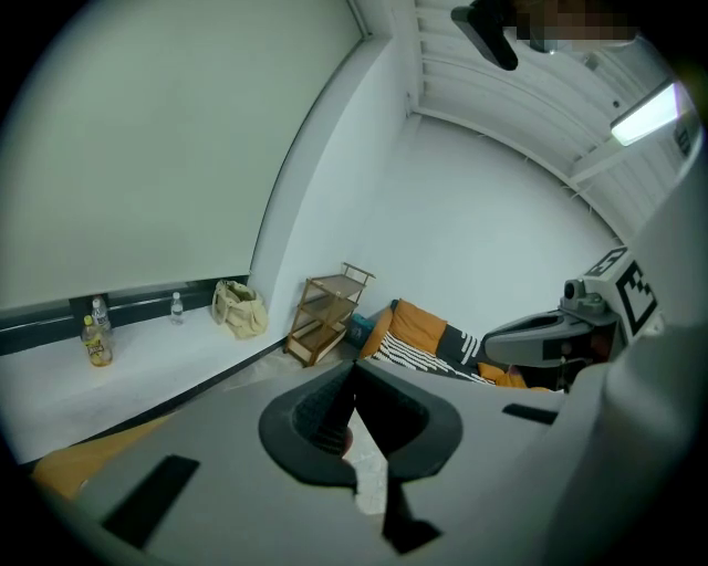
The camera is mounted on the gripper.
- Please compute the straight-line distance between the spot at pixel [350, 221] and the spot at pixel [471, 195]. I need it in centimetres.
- 137.9 centimetres
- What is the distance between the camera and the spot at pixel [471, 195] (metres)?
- 1.483 metres
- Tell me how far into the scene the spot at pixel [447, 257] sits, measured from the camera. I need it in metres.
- 1.632 metres
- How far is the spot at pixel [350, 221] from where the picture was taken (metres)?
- 1.471 metres
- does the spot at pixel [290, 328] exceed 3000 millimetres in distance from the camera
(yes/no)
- no
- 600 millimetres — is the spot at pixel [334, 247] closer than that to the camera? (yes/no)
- no
